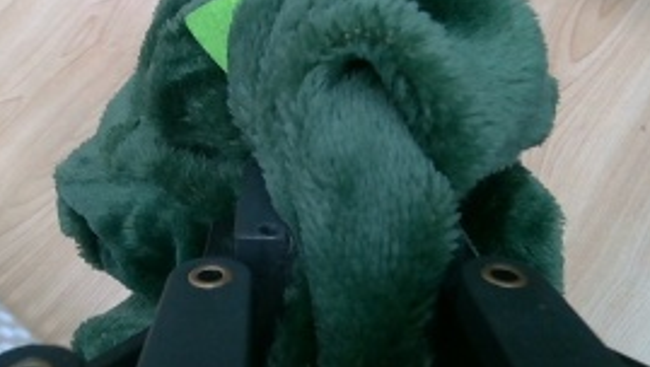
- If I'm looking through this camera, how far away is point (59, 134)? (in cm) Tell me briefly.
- About 31.4 centimetres.
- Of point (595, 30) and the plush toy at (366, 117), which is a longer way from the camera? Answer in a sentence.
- Point (595, 30) is farther.
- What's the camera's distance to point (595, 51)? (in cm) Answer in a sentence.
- It's 33.1 centimetres away.
